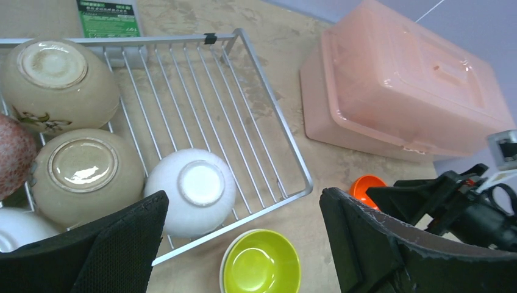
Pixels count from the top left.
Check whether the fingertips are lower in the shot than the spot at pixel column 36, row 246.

nope

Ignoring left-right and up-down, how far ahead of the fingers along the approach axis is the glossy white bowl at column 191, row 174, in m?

0.099 metres

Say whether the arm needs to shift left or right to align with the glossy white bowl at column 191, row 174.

left

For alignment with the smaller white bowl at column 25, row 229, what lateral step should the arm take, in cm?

left: 20.5 centimetres

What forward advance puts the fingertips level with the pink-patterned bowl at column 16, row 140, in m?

0.100 metres

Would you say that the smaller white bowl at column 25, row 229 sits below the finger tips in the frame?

yep

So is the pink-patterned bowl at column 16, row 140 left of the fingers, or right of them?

left

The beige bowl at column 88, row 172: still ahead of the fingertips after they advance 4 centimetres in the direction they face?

yep

